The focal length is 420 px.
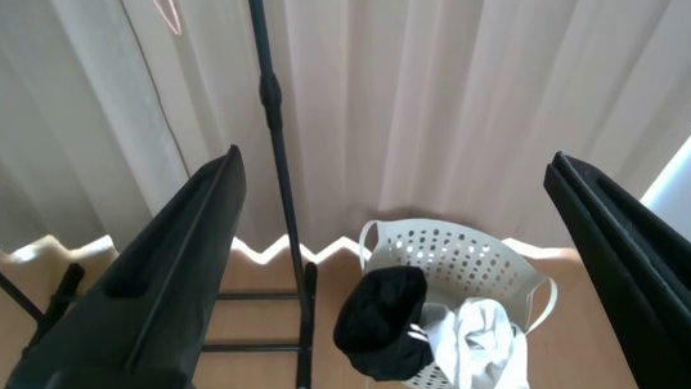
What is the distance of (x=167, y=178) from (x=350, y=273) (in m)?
0.65

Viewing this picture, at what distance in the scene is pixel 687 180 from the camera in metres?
1.05

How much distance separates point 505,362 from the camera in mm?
825

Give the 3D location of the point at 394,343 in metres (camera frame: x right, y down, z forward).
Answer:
(0.101, 0.300, 0.844)

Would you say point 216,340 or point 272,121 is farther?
point 216,340

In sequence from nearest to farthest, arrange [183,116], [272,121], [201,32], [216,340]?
[272,121] → [201,32] → [183,116] → [216,340]

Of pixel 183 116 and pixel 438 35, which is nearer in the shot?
pixel 438 35

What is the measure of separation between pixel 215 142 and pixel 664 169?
4.049ft

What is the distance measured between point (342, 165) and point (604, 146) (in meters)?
0.72

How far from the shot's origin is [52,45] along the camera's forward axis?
896 mm

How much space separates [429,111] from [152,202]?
76.2 cm

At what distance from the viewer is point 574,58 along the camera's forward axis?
2.899ft

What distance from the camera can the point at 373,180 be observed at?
1193 mm

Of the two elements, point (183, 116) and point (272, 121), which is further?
point (183, 116)

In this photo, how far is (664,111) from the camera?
98.5 centimetres

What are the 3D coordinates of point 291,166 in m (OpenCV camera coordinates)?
(-0.144, -0.076, 1.157)

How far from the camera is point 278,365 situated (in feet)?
3.95

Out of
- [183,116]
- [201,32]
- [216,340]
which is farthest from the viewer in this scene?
[216,340]

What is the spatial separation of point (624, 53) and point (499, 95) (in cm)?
27.3

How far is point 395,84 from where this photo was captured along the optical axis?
925 millimetres

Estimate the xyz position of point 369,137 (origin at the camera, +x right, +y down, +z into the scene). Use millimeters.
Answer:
(68, -149, 1087)

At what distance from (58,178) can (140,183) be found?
0.34 meters

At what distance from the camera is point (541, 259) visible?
4.805 ft
